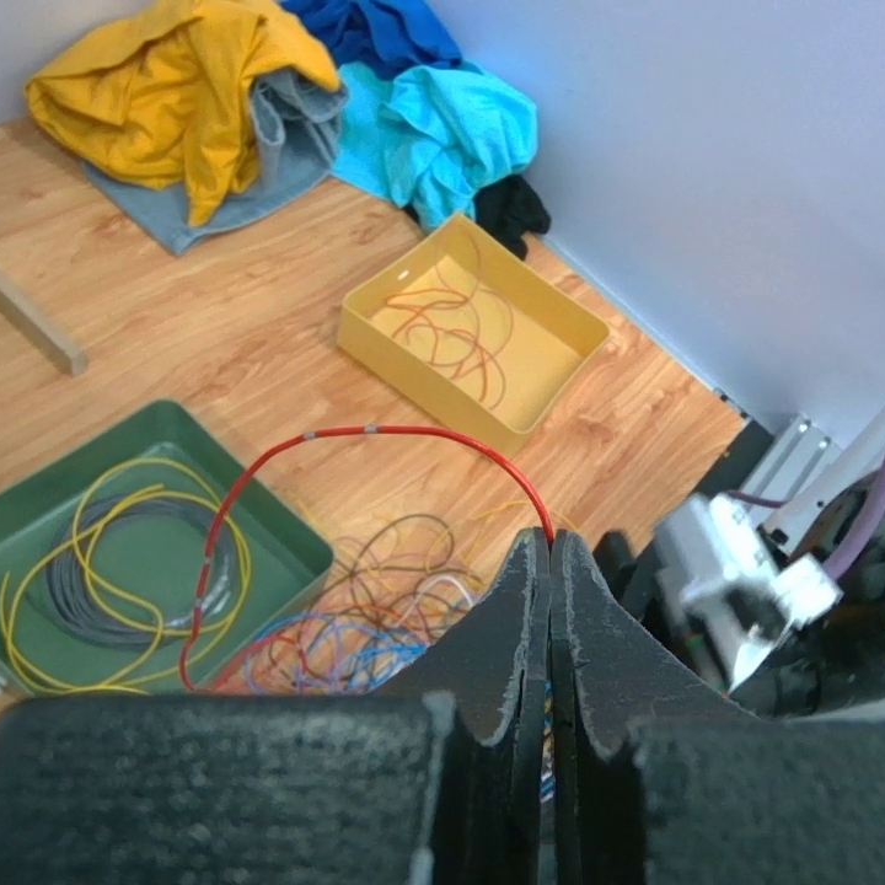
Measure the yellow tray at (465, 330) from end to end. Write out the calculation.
Physical size ≈ 20.7 cm
Opposite edges: (386, 269), (556, 399)
Size in pixels = √((556 − 386)² + (399 − 269)²) = 214 px
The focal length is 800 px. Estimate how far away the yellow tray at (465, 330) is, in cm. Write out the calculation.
Distance = focal length × physical size / size in pixels = 800 × 20.7 / 214 = 77.4 cm
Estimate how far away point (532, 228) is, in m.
0.915
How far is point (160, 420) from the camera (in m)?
0.599
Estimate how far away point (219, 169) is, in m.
0.715
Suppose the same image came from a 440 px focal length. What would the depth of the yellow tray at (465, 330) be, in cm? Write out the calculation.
Distance = focal length × physical size / size in pixels = 440 × 20.7 / 214 = 42.6 cm
